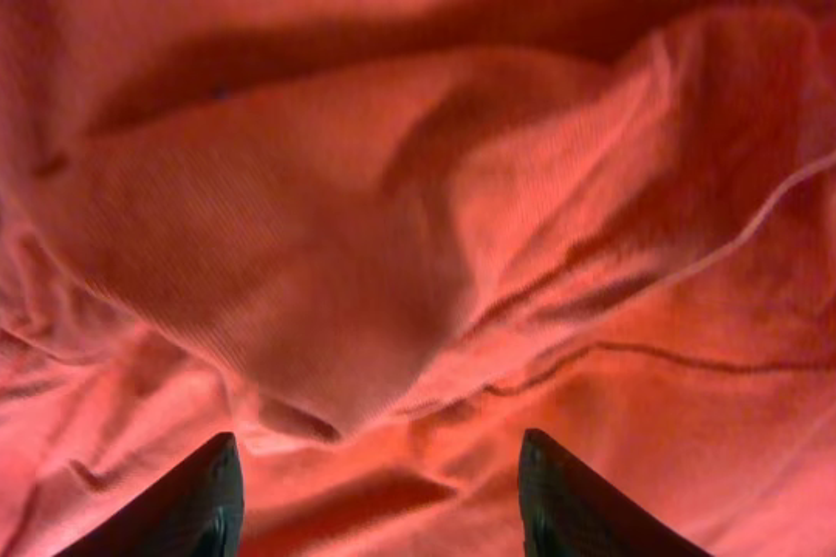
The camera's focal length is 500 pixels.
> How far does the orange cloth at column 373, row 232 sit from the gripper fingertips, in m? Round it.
0.04 m
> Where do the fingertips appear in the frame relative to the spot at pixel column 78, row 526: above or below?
above
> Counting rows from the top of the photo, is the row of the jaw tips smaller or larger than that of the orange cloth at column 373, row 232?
larger
